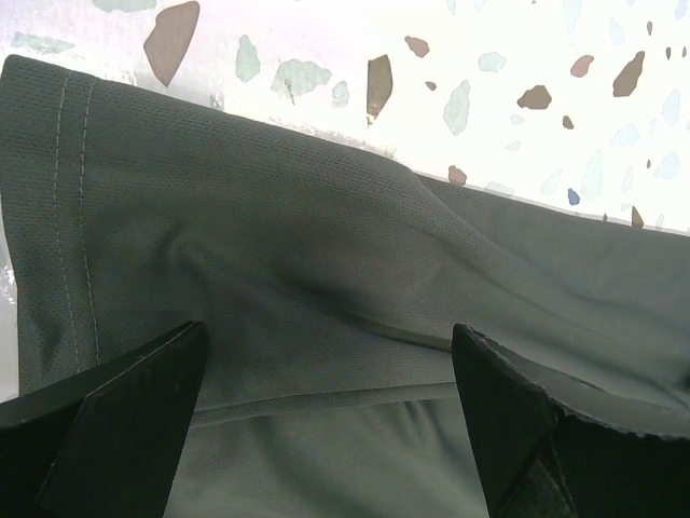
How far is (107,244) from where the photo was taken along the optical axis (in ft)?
0.434

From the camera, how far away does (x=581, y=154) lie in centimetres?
20.8

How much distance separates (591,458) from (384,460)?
0.171 metres

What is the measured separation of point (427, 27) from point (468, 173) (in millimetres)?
62

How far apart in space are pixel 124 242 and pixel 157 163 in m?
0.029

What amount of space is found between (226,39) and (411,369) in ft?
0.498

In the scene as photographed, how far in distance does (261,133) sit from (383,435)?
0.517 ft

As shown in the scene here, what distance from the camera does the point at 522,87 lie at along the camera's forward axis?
0.609 feet

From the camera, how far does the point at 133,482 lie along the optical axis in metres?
0.096

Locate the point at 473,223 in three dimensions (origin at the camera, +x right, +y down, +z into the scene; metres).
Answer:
(0.057, -0.018, 0.195)

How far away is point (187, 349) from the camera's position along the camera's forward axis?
128mm

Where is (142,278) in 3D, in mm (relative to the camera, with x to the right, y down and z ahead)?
(-71, 6, 141)

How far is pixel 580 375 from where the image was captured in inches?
10.01

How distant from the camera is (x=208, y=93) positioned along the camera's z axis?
0.142m

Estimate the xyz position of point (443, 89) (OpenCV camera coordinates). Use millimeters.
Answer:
(38, -71, 172)

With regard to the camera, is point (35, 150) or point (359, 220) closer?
point (35, 150)

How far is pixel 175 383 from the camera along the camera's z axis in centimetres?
11.9

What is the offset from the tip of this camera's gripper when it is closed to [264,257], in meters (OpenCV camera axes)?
(-0.023, -0.026, 0.004)

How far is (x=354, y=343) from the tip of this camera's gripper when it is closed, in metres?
0.031

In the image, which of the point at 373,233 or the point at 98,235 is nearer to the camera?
the point at 98,235

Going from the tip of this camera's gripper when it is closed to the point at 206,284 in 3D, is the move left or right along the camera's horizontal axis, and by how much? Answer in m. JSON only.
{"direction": "left", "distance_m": 0.044}

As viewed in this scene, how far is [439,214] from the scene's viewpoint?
162mm

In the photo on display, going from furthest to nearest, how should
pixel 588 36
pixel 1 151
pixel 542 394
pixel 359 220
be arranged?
pixel 588 36 > pixel 359 220 > pixel 1 151 > pixel 542 394

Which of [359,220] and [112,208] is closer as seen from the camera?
[112,208]

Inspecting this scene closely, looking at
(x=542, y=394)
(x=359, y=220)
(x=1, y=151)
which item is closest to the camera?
(x=542, y=394)

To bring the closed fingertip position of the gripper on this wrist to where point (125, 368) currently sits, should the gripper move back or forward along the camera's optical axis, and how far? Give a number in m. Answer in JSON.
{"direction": "back", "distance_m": 0.051}

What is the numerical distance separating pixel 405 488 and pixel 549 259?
0.146 metres
